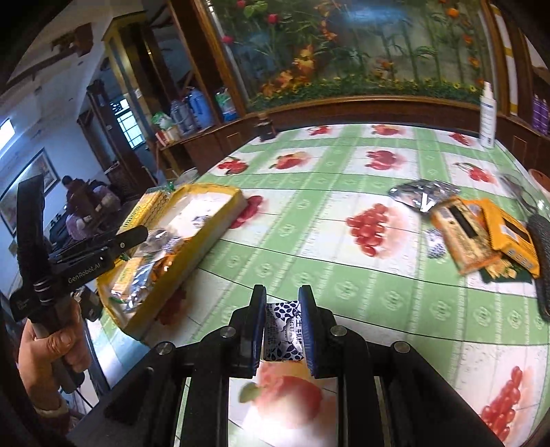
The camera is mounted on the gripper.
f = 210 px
Estimate depth: the spot at pixel x=250, y=282.

Seen from the camera, the spot at pixel x=250, y=282 lies at a depth of 24.4cm.

I'd like the distance from the camera to the small blue-and-white candy packet at x=282, y=335.

The camera sees the small blue-and-white candy packet at x=282, y=335 at a depth of 10.2cm.

whether the spot at pixel x=378, y=124 is farther from the viewer than the silver pouch at x=424, y=194

yes

Is the spot at pixel x=369, y=194 located more distant from the camera compared to the small blue-white candy at x=435, y=246?

yes

How far does the camera sit from the spot at pixel x=432, y=195?

The range from the camera to the spot at pixel x=432, y=195 is 20.3cm.

